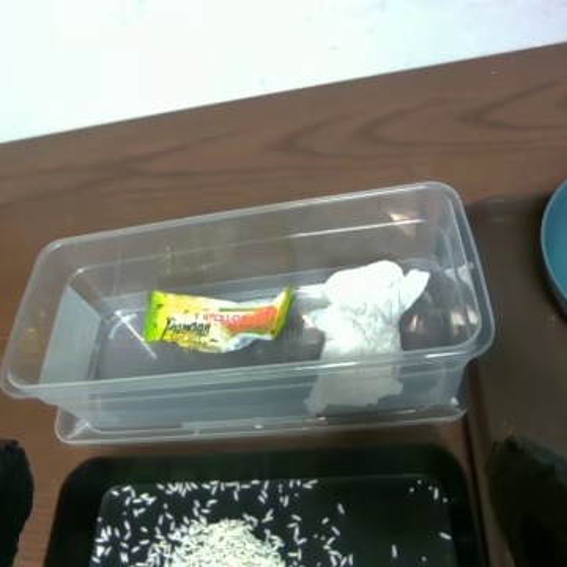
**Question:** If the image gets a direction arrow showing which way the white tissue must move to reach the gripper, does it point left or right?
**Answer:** left

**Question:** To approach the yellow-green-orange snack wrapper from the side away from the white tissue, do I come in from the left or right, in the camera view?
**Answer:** left

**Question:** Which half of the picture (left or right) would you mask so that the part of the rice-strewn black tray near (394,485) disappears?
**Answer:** right

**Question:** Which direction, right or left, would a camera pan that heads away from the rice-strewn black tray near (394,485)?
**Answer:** left

